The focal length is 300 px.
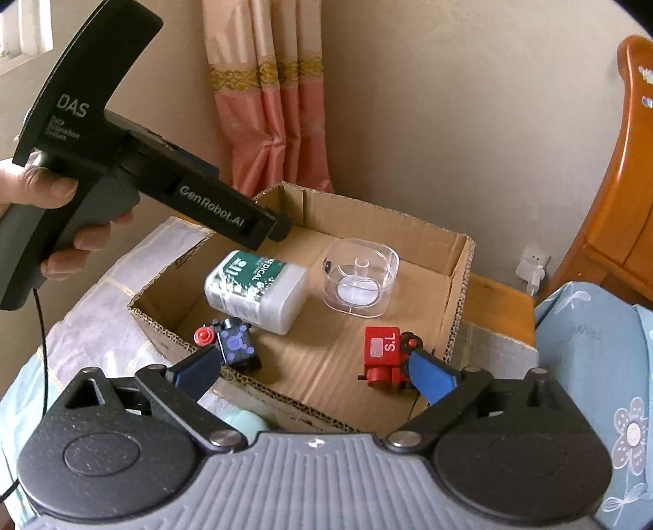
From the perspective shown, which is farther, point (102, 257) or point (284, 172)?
point (284, 172)

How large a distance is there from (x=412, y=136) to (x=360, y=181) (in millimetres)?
236

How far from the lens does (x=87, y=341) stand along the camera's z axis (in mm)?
289

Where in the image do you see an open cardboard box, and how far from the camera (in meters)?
(459, 285), 0.272 meters

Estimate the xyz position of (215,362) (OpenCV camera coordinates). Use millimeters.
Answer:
(-41, 36, 119)

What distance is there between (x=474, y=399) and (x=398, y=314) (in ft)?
0.836

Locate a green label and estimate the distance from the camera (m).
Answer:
[257,291], 0.266 m

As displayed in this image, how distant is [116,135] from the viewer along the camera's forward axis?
3.48 inches

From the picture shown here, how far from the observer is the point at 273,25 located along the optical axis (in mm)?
463

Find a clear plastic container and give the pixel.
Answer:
[358, 281]

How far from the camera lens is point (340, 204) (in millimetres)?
366

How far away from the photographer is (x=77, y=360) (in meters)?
0.270

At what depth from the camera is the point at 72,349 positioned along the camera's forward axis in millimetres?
279

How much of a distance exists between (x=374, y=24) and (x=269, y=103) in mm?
374

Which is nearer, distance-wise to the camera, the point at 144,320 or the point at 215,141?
the point at 144,320

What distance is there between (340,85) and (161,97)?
49.0 centimetres

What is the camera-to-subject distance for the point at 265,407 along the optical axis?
0.663 ft

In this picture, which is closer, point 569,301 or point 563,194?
point 569,301

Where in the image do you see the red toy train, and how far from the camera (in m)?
[383,354], 0.240 m

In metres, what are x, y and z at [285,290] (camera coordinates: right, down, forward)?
(-0.024, 0.014, 0.267)

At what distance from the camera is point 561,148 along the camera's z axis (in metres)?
0.527
